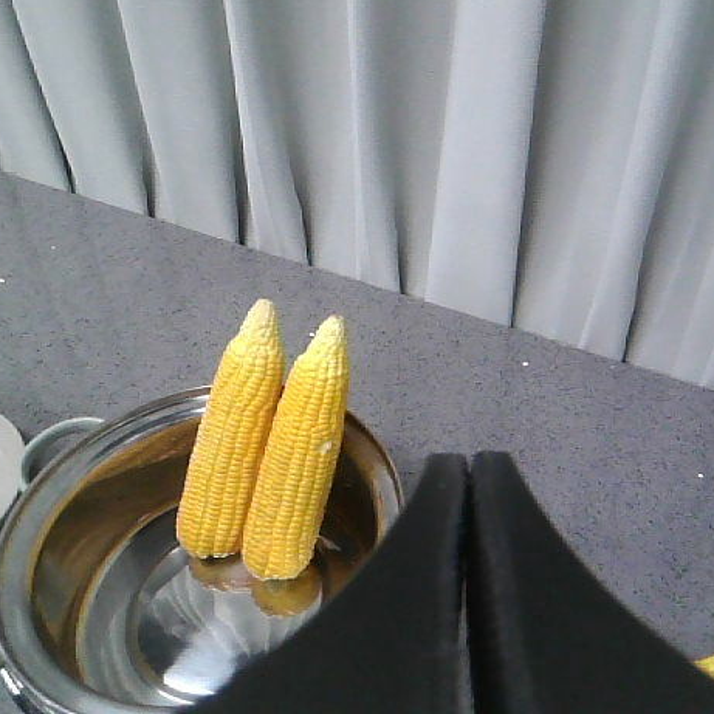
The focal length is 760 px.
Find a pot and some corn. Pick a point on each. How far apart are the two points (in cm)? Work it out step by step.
Pot: pixel (110, 621), depth ≈ 46.7 cm
Corn: pixel (234, 426), depth ≈ 49.6 cm
Difference in the image plane ≈ 13.1 cm
Depth difference = 49.6 − 46.7 = 2.9 cm
Straight-line distance = √(difference in the image plane² + depth difference²) = √(13.1² + 2.9²) = 13.4 cm
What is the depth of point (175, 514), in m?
0.537
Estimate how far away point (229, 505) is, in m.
0.504
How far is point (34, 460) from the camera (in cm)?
50.3
